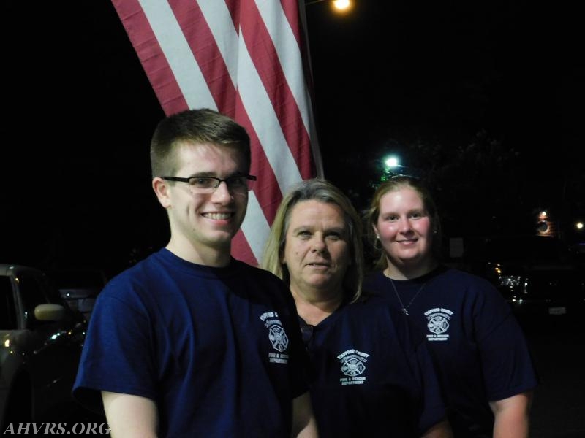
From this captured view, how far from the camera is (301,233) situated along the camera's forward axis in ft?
11.8

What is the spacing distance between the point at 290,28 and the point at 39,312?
5254mm

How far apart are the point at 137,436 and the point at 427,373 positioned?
1.44 meters

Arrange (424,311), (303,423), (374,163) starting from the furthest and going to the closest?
1. (374,163)
2. (424,311)
3. (303,423)

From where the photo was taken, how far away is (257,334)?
246cm

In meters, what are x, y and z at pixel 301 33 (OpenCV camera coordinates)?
(0.04, -0.75, 3.91)

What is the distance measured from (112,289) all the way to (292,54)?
1.80 metres

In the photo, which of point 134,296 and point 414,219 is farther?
point 414,219

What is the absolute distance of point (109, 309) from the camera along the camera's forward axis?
7.60 ft

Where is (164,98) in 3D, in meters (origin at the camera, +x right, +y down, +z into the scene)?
(-0.50, -0.47, 3.78)

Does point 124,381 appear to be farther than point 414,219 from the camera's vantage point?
No

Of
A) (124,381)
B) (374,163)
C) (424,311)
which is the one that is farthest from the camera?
(374,163)

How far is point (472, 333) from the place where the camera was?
400 cm

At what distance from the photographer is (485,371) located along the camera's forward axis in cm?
398

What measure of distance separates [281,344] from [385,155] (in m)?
38.4

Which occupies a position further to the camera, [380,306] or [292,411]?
[380,306]

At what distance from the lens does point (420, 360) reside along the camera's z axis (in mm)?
3416

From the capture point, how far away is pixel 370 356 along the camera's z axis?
3.38 m

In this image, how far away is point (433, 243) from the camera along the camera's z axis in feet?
14.3

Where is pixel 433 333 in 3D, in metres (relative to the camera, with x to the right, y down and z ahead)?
(0.58, 0.47, 3.96)

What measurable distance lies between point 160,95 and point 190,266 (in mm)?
1477

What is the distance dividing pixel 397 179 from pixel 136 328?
2.27 m

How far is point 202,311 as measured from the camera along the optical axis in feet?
7.85
